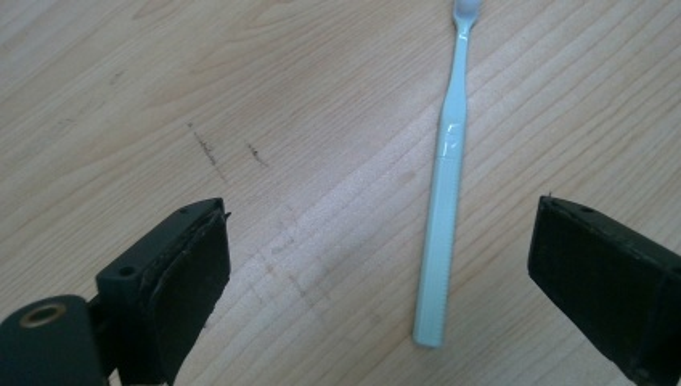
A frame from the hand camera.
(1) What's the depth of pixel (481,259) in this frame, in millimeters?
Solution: The camera is 157 millimeters from pixel (481,259).
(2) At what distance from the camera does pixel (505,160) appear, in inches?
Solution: Its depth is about 6.4 inches.
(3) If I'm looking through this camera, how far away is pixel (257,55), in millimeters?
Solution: Close to 192 millimeters.
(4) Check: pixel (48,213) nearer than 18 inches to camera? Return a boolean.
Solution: True
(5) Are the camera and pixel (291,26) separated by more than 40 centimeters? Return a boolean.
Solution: False
